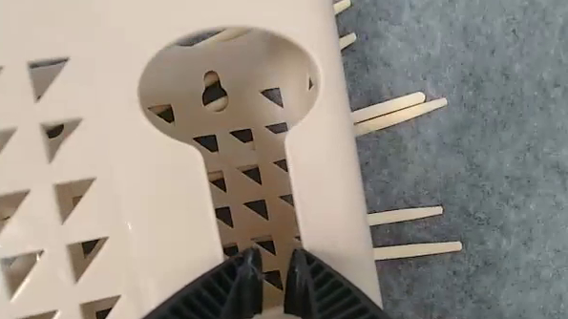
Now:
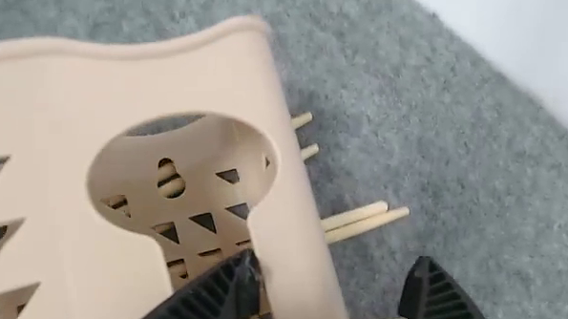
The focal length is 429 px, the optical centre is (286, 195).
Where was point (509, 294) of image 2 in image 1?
[543, 187]
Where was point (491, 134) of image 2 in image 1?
[544, 19]
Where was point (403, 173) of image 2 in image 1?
[444, 63]
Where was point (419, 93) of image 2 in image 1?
out of view
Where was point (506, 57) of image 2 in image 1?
out of view
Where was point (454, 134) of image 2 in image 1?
[503, 20]
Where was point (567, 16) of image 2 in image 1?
out of view
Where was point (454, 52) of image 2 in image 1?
out of view
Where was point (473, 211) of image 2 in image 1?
[516, 103]
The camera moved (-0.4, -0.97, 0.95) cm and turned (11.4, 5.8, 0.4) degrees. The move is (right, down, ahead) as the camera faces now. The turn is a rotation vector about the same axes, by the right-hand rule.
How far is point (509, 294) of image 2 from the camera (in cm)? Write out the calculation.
In image 1: (543, 187)
Lens distortion: small
Corrected for the turn = (543, 187) rotated by (-11.4, -5.8, -0.4) degrees = (491, 270)
Parallax in y = 270 − 294 = -24 px
Pixels from centre = 270 − 195 = 75 px
Depth = (focal length × move down − pixels from centre × move ahead) ÷ parallax = (429 × (-0.97) − 75 × 0.95) ÷ (-24) = (-416.13 − 71.25) ÷ (-24) = -487.38 ÷ (-24) = 20.3 cm
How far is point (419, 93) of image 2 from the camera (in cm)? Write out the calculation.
In image 1: out of view, so can't triangulate
Estimated depth ≈ 22.1 cm
